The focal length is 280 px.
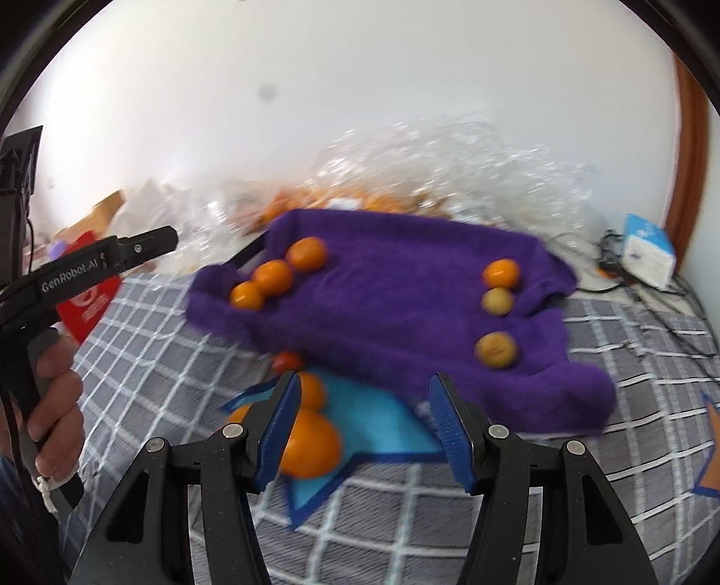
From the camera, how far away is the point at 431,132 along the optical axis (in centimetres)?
35.2

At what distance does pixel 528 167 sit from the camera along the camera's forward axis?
0.951ft

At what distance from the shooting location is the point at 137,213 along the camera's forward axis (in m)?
0.420

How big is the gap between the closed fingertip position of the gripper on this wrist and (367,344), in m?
0.046

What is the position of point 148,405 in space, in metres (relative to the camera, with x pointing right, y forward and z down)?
(-0.193, 0.180, 0.089)

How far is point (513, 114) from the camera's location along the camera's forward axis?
1.002ft

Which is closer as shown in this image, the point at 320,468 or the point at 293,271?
the point at 320,468

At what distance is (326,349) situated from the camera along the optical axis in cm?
18.6

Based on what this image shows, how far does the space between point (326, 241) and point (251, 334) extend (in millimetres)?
175

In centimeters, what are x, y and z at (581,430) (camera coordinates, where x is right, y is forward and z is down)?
(14.8, 13.2, 8.5)

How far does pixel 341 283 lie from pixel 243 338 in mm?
110

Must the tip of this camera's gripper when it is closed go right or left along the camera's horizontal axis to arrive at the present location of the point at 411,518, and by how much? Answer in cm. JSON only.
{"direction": "right", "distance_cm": 2.4}

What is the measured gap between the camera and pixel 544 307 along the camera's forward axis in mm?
196

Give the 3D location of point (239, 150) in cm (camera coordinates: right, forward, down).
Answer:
(-25.6, 46.0, -31.8)

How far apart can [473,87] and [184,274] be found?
1.654 ft

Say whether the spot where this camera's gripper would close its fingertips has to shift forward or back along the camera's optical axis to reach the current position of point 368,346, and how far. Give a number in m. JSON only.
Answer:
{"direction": "forward", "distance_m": 0.043}

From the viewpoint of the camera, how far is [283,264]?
0.268 metres

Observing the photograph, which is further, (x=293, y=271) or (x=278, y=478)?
(x=293, y=271)

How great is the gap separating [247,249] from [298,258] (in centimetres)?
7.4

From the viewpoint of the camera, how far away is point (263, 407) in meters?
0.082

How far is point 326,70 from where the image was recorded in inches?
13.00

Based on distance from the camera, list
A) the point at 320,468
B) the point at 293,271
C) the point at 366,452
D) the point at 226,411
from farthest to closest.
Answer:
the point at 293,271 > the point at 226,411 > the point at 366,452 > the point at 320,468

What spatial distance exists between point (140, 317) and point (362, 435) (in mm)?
321

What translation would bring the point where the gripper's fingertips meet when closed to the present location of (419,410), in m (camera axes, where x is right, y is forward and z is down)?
(0.035, 0.043, 0.033)

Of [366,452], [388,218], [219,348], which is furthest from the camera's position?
[388,218]

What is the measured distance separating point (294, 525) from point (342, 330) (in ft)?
0.508

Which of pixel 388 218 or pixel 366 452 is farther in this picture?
pixel 388 218
